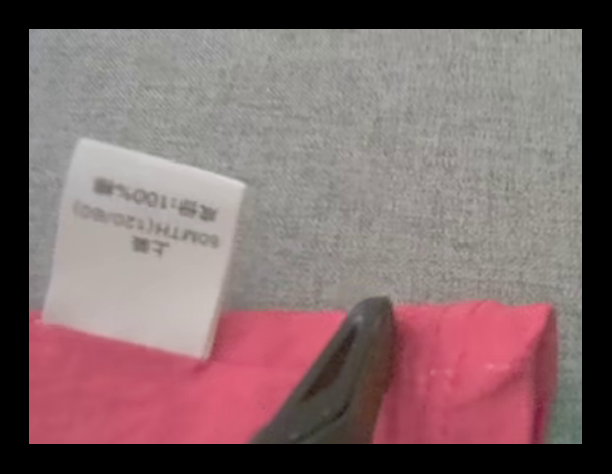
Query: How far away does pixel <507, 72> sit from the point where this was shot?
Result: 0.137 meters
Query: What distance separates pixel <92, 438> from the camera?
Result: 0.115 meters
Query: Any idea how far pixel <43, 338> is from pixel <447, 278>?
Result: 0.068 meters
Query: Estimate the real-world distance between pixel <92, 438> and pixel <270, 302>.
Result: 0.035 meters
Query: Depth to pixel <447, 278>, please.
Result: 0.116 meters
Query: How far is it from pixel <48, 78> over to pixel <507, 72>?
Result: 0.104 meters
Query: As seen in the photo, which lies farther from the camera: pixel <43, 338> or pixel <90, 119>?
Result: pixel <90, 119>
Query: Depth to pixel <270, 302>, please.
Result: 0.123 meters
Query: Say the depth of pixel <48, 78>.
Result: 0.168 meters
